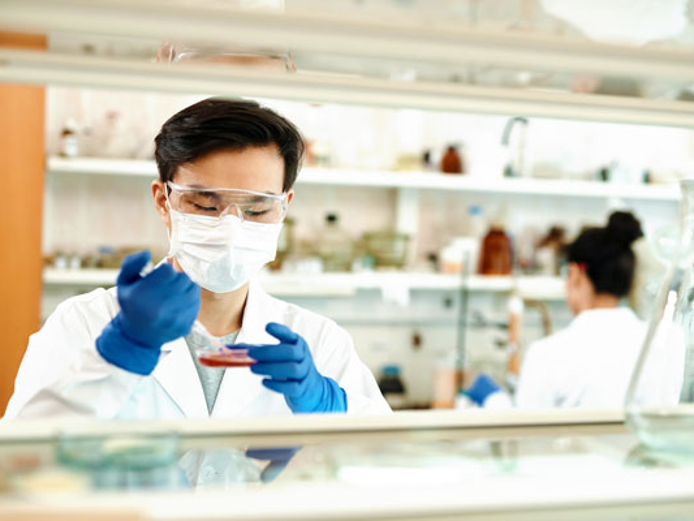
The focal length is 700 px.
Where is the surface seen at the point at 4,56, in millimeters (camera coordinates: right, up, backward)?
(-287, 171, -586)

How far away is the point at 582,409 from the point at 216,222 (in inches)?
31.5

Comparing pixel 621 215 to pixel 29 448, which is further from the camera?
pixel 621 215

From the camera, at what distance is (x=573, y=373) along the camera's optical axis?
2443 mm

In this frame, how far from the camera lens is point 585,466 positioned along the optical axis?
2.29 feet

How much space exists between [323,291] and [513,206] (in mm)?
1271

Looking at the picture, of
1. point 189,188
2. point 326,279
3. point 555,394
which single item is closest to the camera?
point 189,188

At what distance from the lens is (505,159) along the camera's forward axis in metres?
3.55

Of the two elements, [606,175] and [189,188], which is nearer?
[189,188]

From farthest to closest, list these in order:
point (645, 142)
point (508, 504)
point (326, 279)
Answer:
point (645, 142), point (326, 279), point (508, 504)

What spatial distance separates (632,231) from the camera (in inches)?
99.4

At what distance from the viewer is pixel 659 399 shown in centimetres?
79

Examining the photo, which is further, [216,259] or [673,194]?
[673,194]

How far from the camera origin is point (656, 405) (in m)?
0.79

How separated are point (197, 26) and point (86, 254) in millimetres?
2899

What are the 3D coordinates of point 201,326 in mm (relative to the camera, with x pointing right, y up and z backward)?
(-314, -142, -1506)

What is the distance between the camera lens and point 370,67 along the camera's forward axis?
25.8 inches

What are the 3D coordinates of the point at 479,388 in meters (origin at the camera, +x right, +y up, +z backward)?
(0.56, -0.54, -2.96)

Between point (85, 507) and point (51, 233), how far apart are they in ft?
10.0

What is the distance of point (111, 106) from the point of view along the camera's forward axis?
3335 millimetres

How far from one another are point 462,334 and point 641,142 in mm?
1569

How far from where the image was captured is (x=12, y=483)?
572 mm

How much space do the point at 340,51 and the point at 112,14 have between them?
7.5 inches
